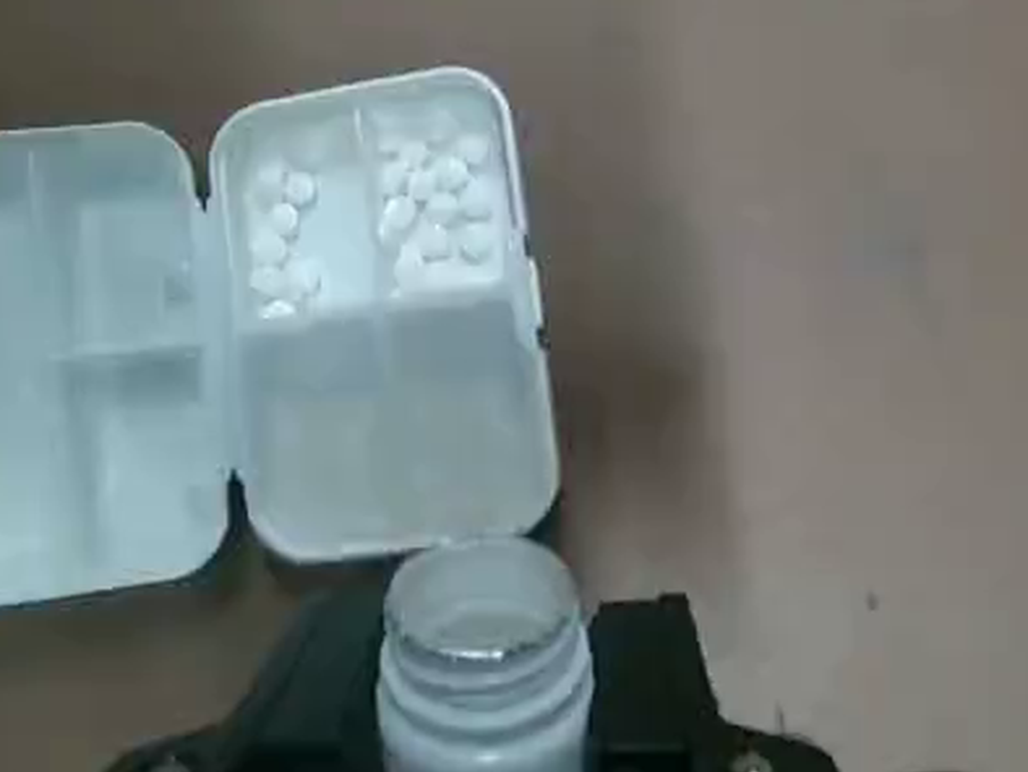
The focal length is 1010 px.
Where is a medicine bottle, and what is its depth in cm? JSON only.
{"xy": [476, 661], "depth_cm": 11.4}
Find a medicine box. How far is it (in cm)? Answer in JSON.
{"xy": [379, 319], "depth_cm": 23.6}
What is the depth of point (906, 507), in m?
0.249
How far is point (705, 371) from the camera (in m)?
0.252
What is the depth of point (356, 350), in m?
0.236
